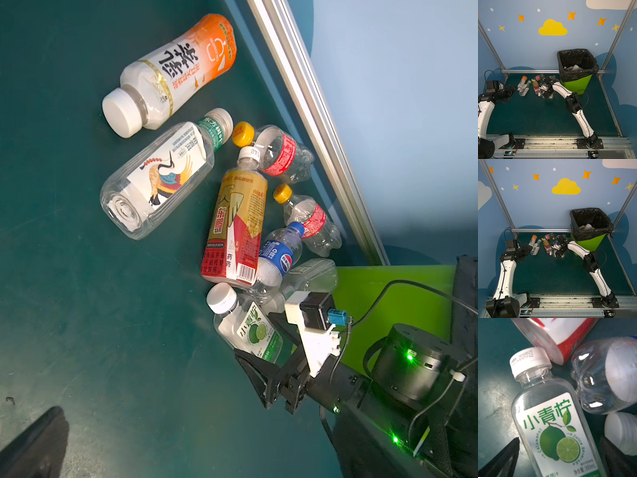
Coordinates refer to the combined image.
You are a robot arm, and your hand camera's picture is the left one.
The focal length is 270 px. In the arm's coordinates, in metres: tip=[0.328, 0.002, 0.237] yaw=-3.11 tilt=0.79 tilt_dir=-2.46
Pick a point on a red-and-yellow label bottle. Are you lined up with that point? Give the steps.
Red-and-yellow label bottle: pixel (237, 223)
Going straight down, the gripper lands at: (57, 304)
Error right in the image ≈ 0.191 m
Error up in the image ≈ 0.079 m
Image right, in the arm's axes = (cos(yaw), sin(yaw)) = (cos(-3.11), sin(-3.11)) = (-1.000, -0.032)
Image up, in the arm's axes = (-sin(yaw), cos(yaw)) = (0.032, -1.000)
Move = error right × image right + error up × image up = 0.191 × (-1.000, -0.032) + 0.079 × (0.032, -1.000) = (-0.188, -0.085) m
New position = tip + move = (0.328, 0.002) + (-0.188, -0.085) = (0.140, -0.083) m
Length of the move = √((-0.188)² + (-0.085)²) = 0.206 m
Lined up (within 0.02 m)? 0.206 ≥ 0.02, so no
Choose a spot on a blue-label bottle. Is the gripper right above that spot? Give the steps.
Blue-label bottle: pixel (279, 256)
Going straight down, the gripper lands at: (57, 304)
Error right in the image ≈ 0.278 m
Error up in the image ≈ 0.039 m
Image right, in the arm's axes = (cos(yaw), sin(yaw)) = (cos(-3.11), sin(-3.11)) = (-1.000, -0.032)
Image up, in the arm's axes = (-sin(yaw), cos(yaw)) = (0.032, -1.000)
Move = error right × image right + error up × image up = 0.278 × (-1.000, -0.032) + 0.039 × (0.032, -1.000) = (-0.277, -0.048) m
New position = tip + move = (0.328, 0.002) + (-0.277, -0.048) = (0.051, -0.046) m
Length of the move = √((-0.277)² + (-0.048)²) = 0.281 m
Lined up (within 0.02 m)? 0.281 ≥ 0.02, so no
